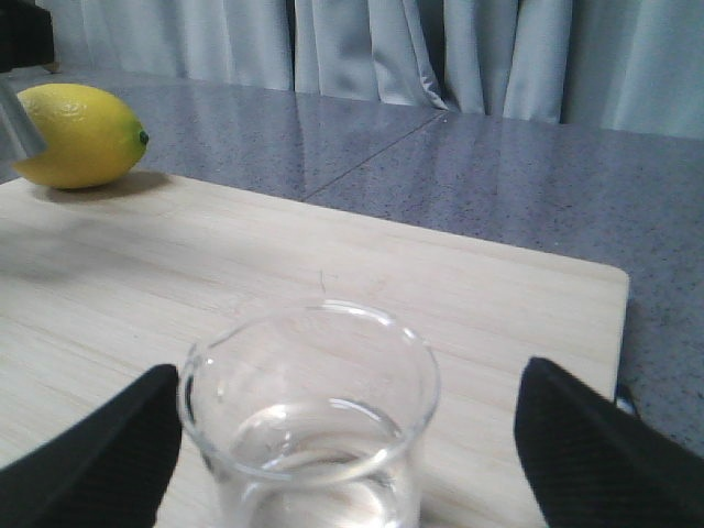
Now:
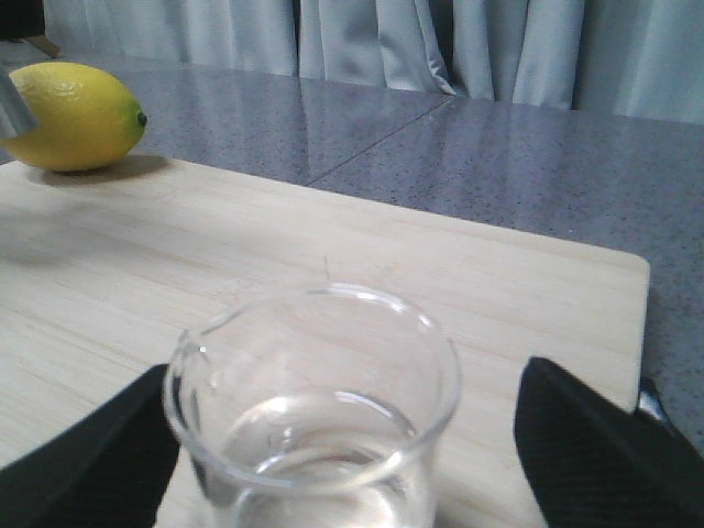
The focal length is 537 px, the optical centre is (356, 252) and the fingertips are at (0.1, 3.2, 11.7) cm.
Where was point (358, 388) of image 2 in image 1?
[351, 395]
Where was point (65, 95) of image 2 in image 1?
[70, 115]
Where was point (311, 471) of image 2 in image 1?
[308, 469]
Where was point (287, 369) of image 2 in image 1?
[286, 378]
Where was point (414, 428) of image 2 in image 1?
[400, 431]
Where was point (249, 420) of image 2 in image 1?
[252, 425]
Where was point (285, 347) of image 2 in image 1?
[284, 358]
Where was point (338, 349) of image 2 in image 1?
[332, 360]
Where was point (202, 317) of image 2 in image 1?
[205, 330]
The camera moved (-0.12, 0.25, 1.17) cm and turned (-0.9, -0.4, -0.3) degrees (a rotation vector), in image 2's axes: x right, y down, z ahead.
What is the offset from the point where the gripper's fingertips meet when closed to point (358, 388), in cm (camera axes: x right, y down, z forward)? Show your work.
Match in image 1: (351, 395)
Lens distortion: small
With the camera's turn undone = (351, 395) rotated by (0.9, 0.4, 0.3) degrees = (354, 386)
Shift in x = 354 - 358 = -4 px, too small to triangulate
Depth by eye ~ 11.3 cm
Right of the camera = (x - centre x) * depth / focal length = (358 - 356) * 11.3 / 537 = 0.0 cm
Down from the camera = (y - centre y) * depth / focal length = (388 - 252) * 11.3 / 537 = 2.9 cm
Offset = (right, down, depth) - fingertips = (0.0, 2.9, 11.3) - (0.1, 3.2, 11.7) = (-0.1, -0.3, -0.4) cm
Would closing now pinch that exact spot? yes
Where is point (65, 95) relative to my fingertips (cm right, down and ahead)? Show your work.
Match in image 1: (70, 115)
Lens distortion: small
With the camera's turn undone = (70, 115) rotated by (0.9, 0.4, 0.3) degrees = (74, 105)
Shift in y = 105 - 95 = 10 px
Pixels from centre = 105 - 252 = -147 px
Depth = (focal length * move down - pixels from centre * move ahead) / shift = (537 * 0.25 - (-147) * 1.17) / 10 = (134.25 - (-171.99)) / 10 = 306.24 / 10 = 30.6 cm
Right of the camera ~ -16.4 cm
Down from the camera ~ -8.8 cm
Offset = (right, down, depth) - fingertips = (-16.4, -8.8, 30.6) - (0.1, 3.2, 11.7) = (-16.5, -12.0, 18.9) cm
Would closing now pinch that exact spot? no
